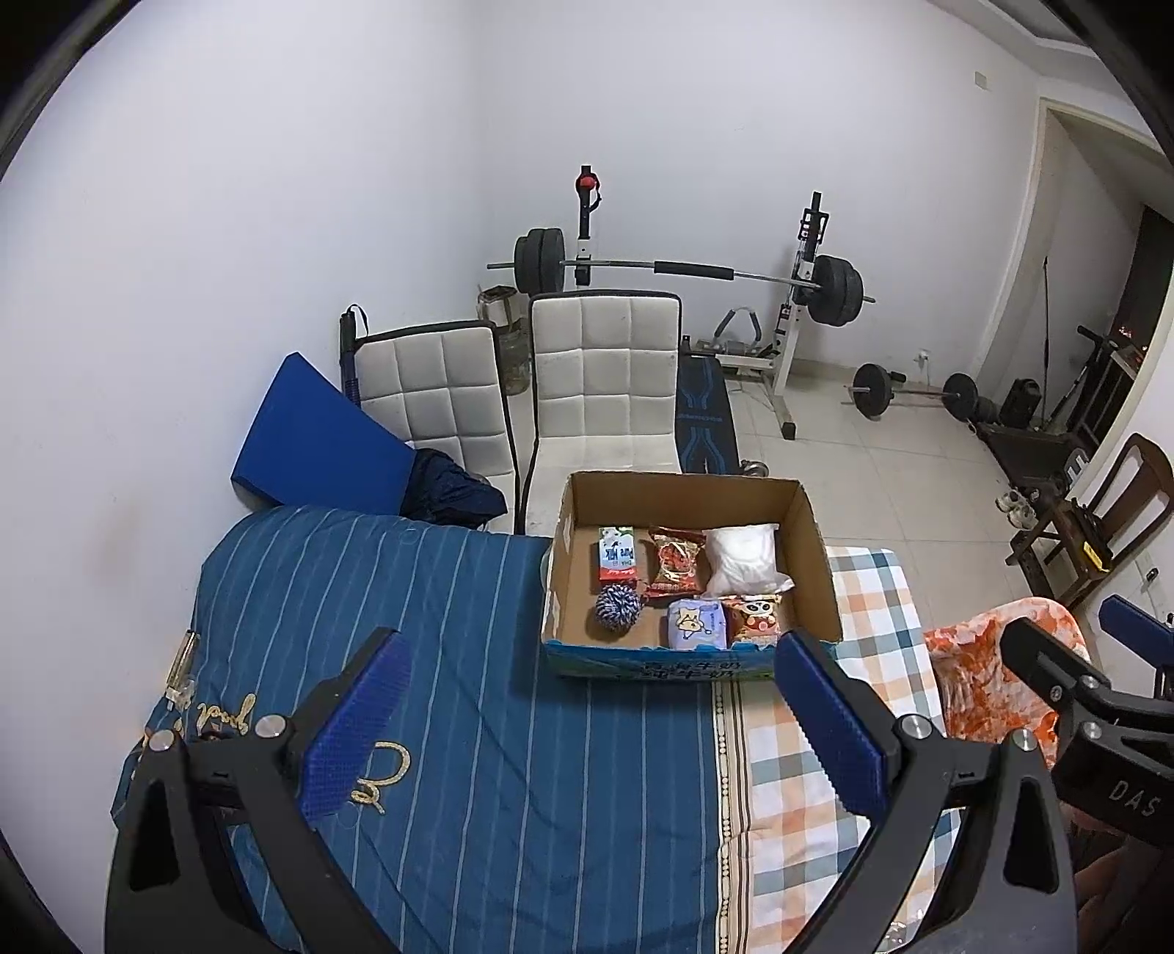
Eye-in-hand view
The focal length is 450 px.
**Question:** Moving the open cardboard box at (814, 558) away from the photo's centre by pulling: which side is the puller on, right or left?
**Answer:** right

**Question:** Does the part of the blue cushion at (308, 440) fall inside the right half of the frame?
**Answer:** no

